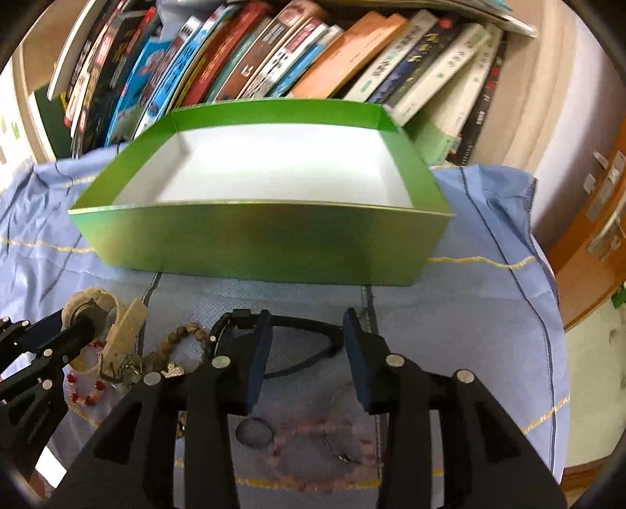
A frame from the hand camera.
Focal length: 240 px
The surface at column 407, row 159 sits 17.9 centimeters from the camera.
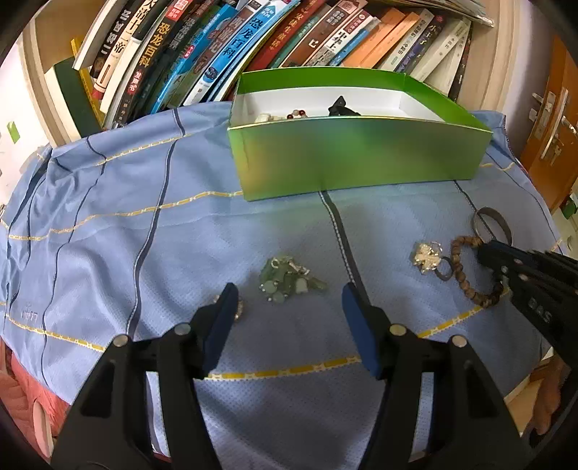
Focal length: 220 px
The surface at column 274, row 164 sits 16.7 centimeters from the camera.
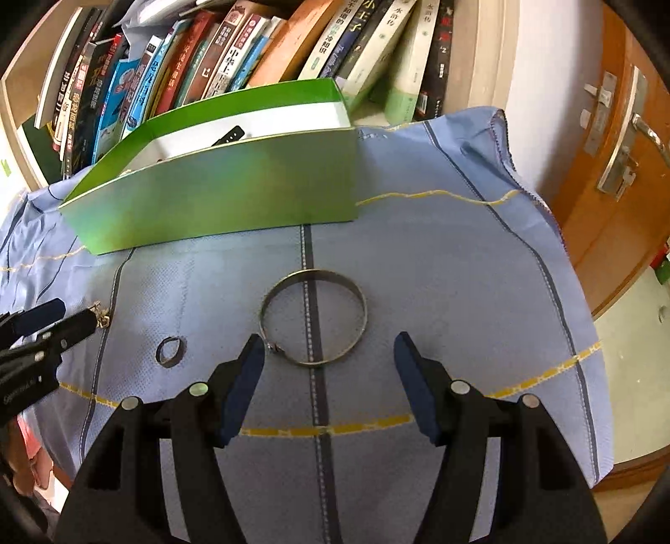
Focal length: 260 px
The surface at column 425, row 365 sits 8.8 centimeters from the camera.
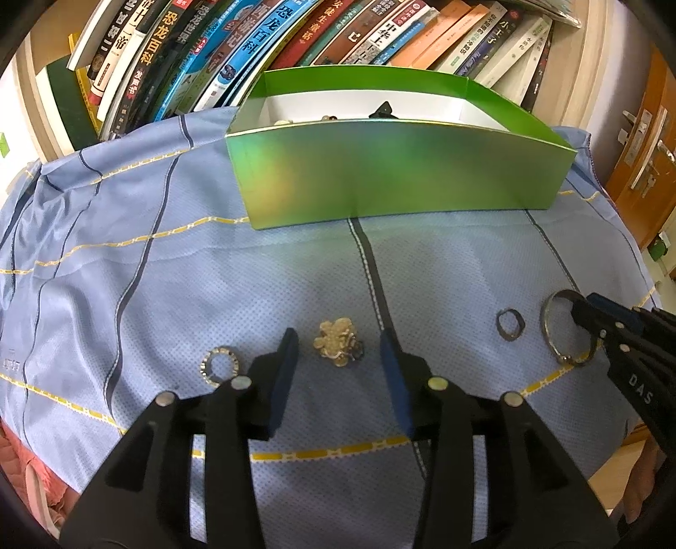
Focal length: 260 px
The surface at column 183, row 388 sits 10.8 centimeters from the camera.
